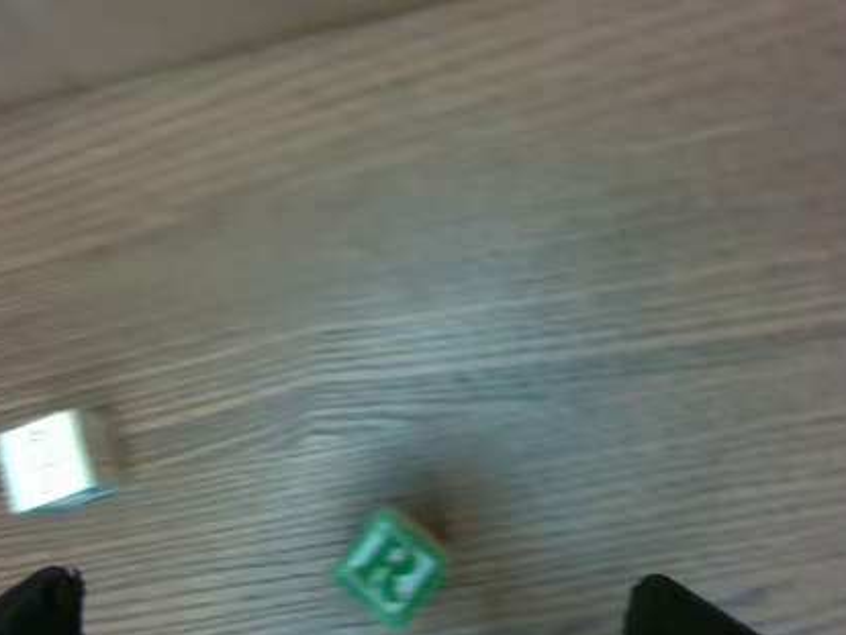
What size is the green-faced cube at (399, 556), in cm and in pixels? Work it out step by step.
Real span: about 3.1 cm
Edge pixels: (361, 605), (421, 530)
Span in pixels = sqrt((421 - 361)^2 + (605 - 530)^2) = 96 px
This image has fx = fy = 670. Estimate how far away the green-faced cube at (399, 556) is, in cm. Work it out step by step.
Distance = focal length * real span / span in pixels = 670 * 3.1 / 96 = 21.6 cm
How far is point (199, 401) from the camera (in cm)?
26.8
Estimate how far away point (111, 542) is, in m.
0.263
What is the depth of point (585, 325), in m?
0.253
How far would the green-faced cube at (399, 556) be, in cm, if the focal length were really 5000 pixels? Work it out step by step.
Distance = focal length * real span / span in pixels = 5000 * 3.1 / 96 = 161.5 cm
